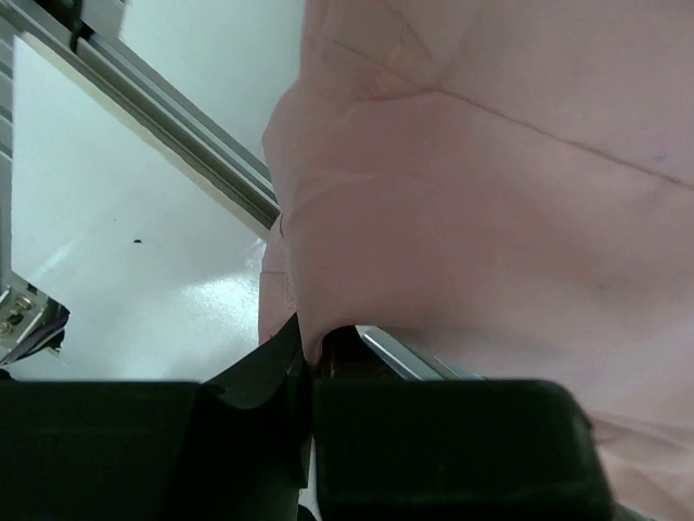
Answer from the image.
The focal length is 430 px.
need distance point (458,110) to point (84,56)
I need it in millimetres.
162 mm.
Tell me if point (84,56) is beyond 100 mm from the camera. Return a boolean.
True
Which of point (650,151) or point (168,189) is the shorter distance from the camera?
Point (650,151).
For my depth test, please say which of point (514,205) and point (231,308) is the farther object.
Point (231,308).
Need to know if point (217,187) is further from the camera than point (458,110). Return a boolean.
True
